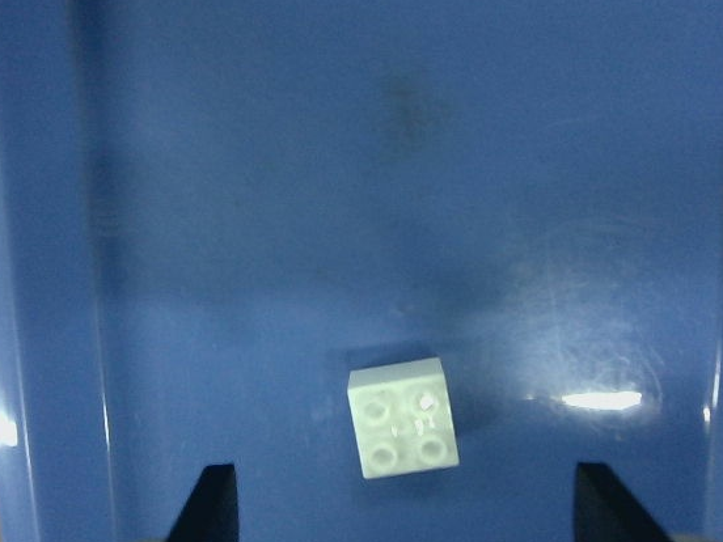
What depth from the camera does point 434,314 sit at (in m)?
0.253

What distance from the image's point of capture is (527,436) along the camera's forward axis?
0.260 metres

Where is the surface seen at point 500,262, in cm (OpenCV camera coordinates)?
(5.7, -0.4, 24.8)

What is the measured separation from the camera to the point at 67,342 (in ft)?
0.778

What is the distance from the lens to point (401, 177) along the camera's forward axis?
0.798ft

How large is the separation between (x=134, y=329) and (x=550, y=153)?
0.186 meters

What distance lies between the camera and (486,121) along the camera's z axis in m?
0.239

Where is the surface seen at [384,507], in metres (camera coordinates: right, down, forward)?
(0.010, 0.104, 0.270)

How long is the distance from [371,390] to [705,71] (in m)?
0.173

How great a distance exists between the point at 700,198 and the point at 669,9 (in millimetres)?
72

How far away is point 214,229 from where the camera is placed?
0.816ft

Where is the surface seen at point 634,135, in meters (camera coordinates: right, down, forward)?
(0.106, -0.052, 0.234)

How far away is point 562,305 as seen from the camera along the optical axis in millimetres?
249

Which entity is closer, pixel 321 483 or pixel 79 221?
pixel 79 221

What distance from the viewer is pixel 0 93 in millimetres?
207

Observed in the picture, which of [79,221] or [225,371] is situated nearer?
[79,221]

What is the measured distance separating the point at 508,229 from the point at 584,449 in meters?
0.100

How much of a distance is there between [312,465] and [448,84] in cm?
17.1

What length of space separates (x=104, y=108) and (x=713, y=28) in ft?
0.772

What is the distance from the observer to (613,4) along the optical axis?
22.7 centimetres
